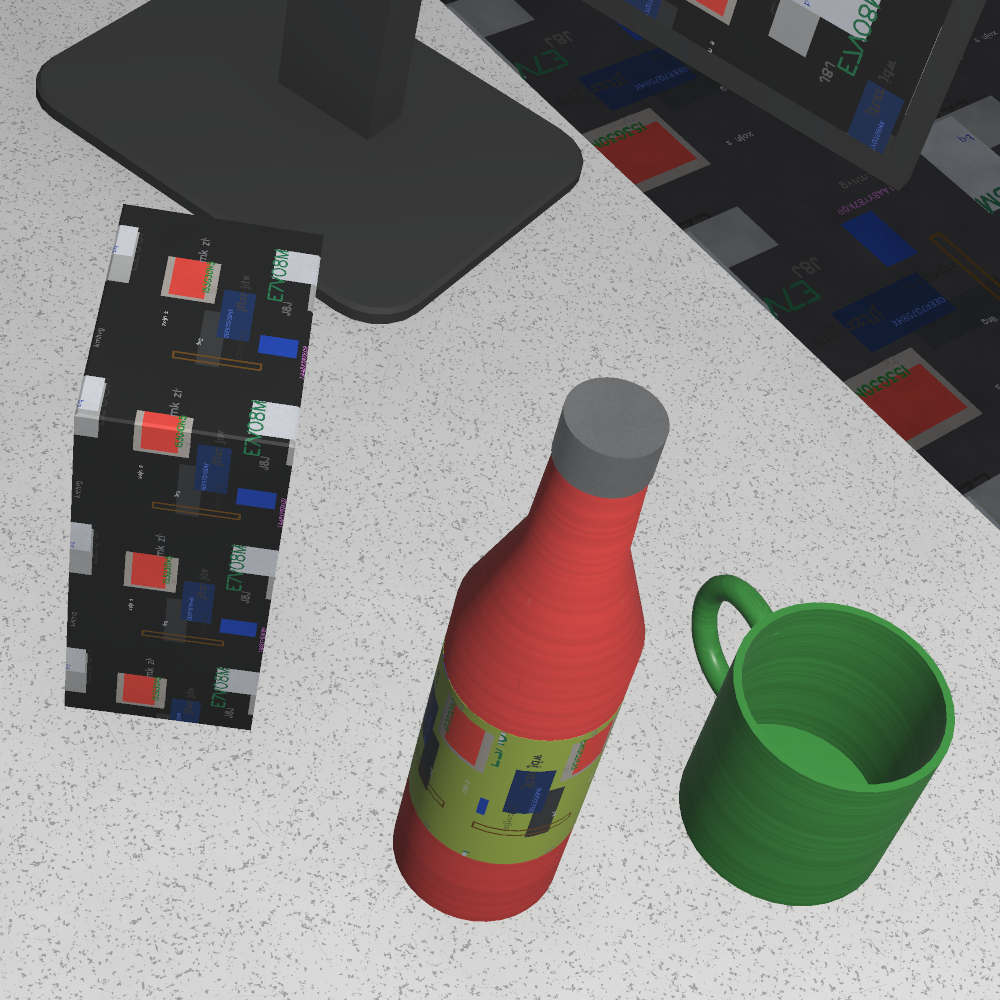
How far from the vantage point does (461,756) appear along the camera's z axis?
0.659 meters

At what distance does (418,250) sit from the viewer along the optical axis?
0.924 meters

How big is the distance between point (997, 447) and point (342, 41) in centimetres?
108.8

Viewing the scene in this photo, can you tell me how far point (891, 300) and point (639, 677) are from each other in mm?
1248

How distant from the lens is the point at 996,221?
209.0 cm

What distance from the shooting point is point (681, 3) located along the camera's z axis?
0.799 metres

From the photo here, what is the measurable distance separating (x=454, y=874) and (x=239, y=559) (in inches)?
5.14

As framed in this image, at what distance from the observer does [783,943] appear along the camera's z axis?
2.432ft

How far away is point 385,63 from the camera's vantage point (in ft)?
3.073

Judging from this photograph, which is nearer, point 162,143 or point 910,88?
point 910,88

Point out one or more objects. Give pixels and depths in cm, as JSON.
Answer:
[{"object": "mug", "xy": [824, 719], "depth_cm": 79.0}, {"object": "box", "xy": [185, 464], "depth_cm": 64.7}]

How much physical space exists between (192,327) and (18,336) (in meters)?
0.224

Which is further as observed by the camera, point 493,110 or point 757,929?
point 493,110

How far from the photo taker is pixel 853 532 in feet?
2.872

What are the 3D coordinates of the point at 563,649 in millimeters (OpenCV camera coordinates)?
(19, 44, 613)

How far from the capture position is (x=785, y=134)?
2.119 metres

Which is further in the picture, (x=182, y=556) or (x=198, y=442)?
(x=182, y=556)

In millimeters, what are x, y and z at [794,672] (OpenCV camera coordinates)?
(110, 64, 772)
